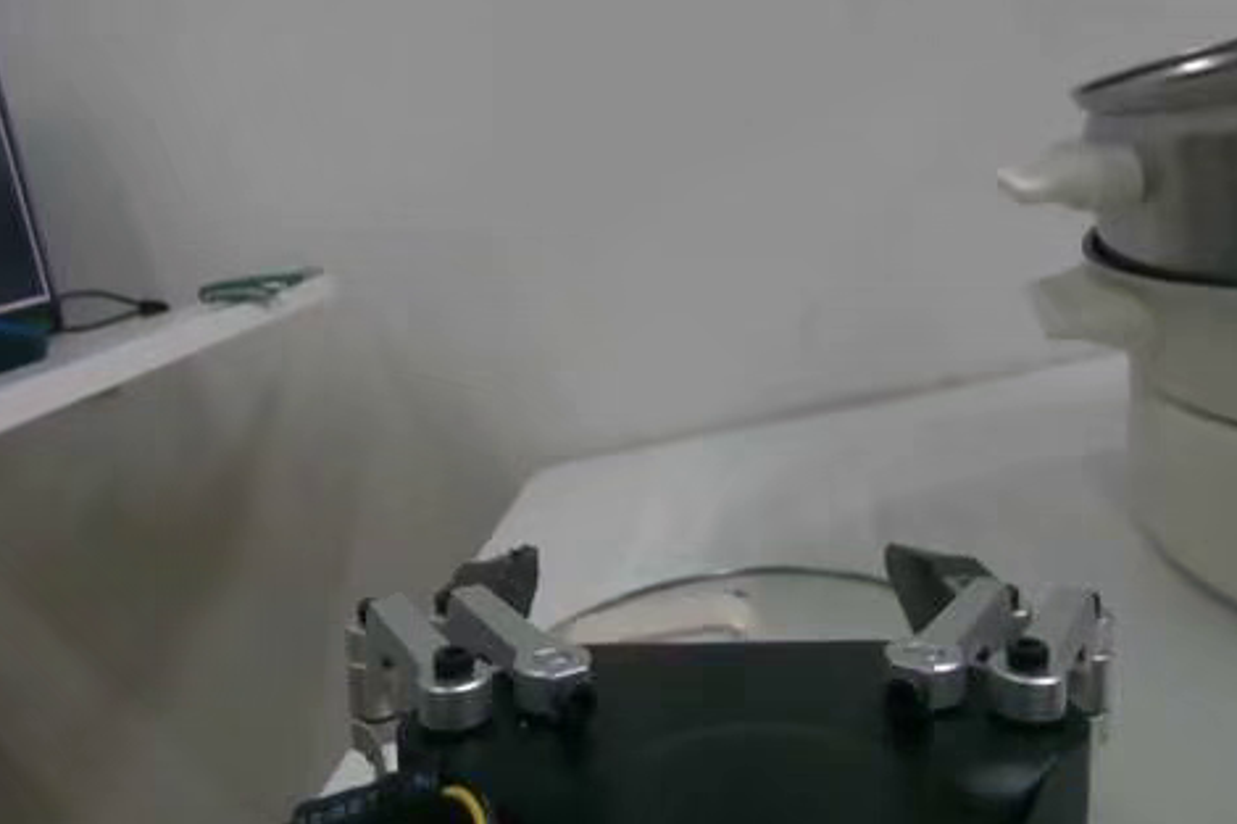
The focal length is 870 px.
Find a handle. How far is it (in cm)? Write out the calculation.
Pixel: (1085, 177)
Edge pixels: (998, 176), (1143, 176)
Apparent size = 1143 - 998 = 145 px
Real size ≈ 5.5 cm
Distance = focal length * real size / apparent size = 870 * 5.5 / 145 = 33.0 cm
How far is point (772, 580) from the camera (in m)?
0.482
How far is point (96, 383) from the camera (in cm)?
42.4
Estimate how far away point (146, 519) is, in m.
0.877
